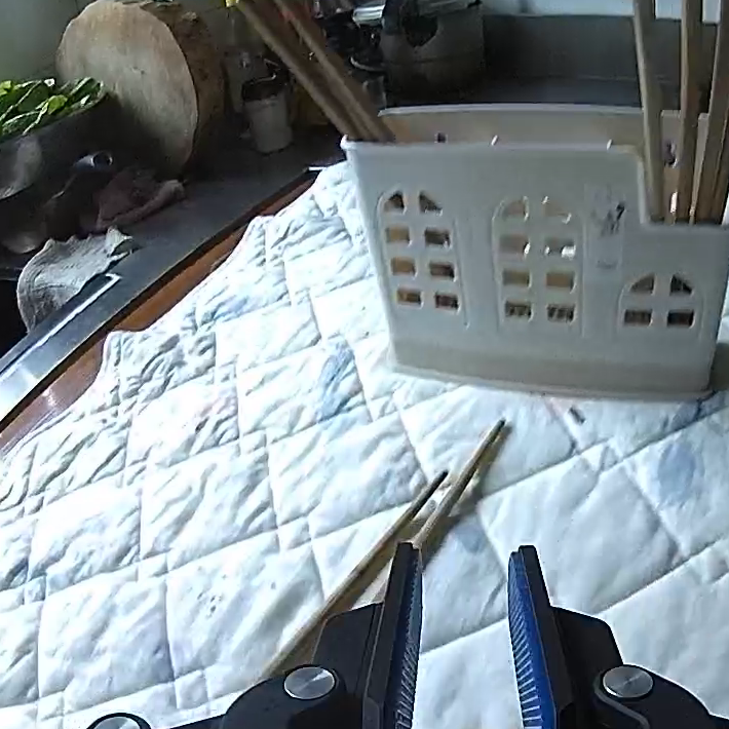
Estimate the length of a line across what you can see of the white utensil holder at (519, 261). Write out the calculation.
Actual size ~ 15.7 cm
Edges: (533, 391), (542, 105)
Size in pixels = sqrt((542 - 533)**2 + (391 - 105)**2) = 286 px
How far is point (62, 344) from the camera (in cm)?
50.6
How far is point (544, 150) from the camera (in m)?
0.257
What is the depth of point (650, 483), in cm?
29.4
